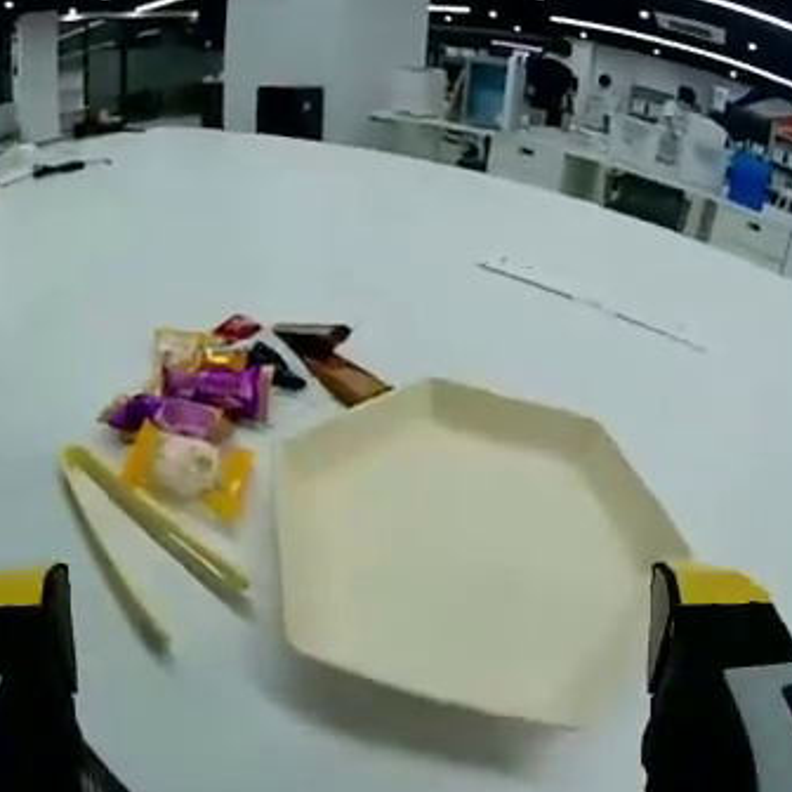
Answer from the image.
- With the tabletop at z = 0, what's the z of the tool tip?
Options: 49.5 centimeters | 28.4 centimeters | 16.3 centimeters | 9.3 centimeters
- 9.3 centimeters
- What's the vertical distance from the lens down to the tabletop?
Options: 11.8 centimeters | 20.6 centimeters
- 20.6 centimeters
